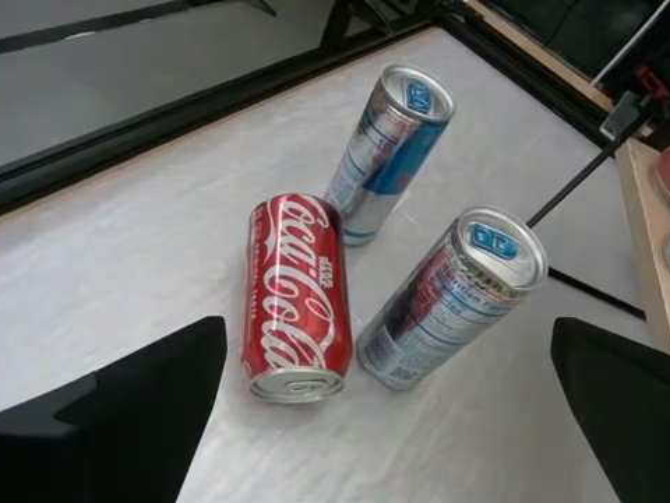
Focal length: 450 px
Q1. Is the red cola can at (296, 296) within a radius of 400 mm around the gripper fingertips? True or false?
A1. True

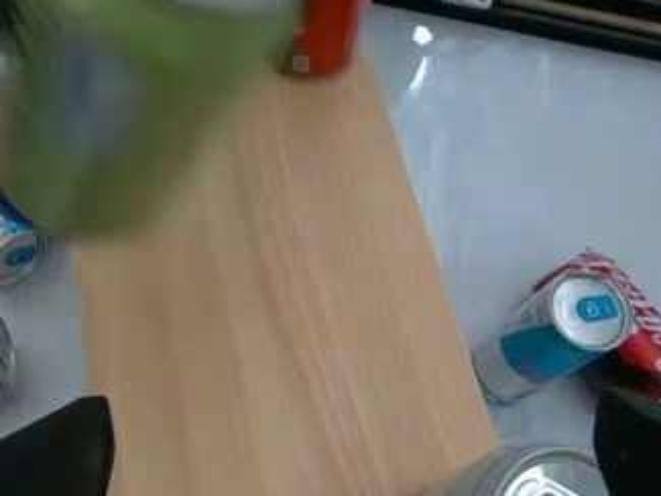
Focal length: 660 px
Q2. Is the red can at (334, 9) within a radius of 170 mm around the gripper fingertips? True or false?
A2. False

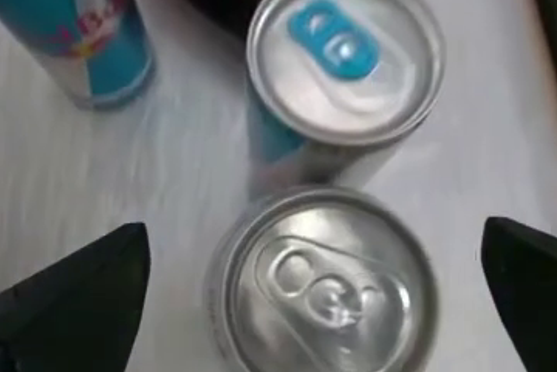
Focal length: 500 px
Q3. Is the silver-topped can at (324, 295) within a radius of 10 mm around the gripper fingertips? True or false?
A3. False

